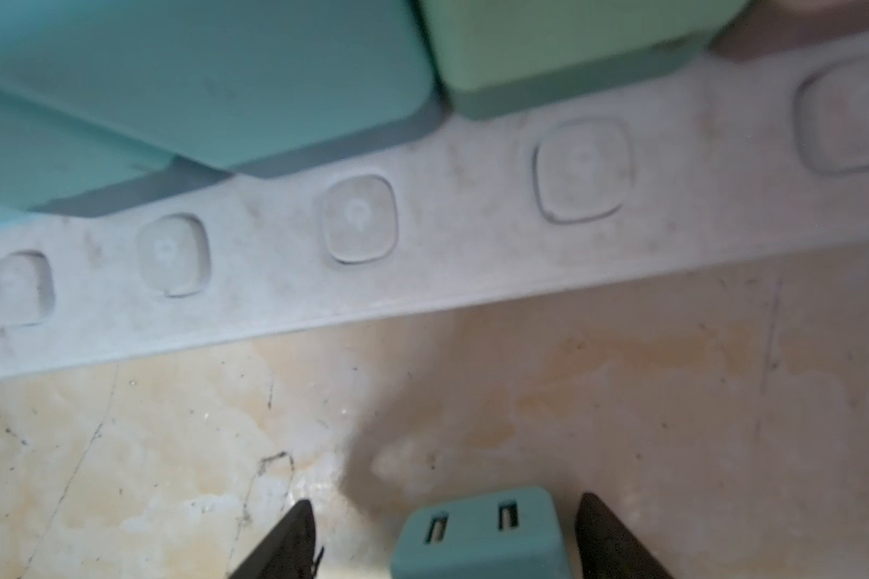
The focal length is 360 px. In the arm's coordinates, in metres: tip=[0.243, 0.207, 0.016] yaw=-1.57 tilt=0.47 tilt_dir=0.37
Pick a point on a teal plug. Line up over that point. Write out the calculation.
Teal plug: at (483, 578)
Where the gripper would land: (436, 522)
Gap right in the image ≈ 0.013 m
Gap up in the image ≈ -0.002 m
Image right, in the arm's axes = (cos(yaw), sin(yaw)) = (cos(-1.57), sin(-1.57)) = (0.001, -1.000)
Image up, in the arm's axes = (-sin(yaw), cos(yaw)) = (1.000, 0.001)
Move = gap right * image right + gap up * image up = 0.013 * (0.001, -1.000) + (-0.002) * (1.000, 0.001) = (-0.002, -0.013) m
Goal = tip + move = (0.243, 0.207) + (-0.002, -0.013) = (0.241, 0.194) m
Length of the move = sqrt((-0.002)^2 + (-0.013)^2) = 0.013 m
Lined up to begin with (within 0.02 m)? 0.013 < 0.02, so yes
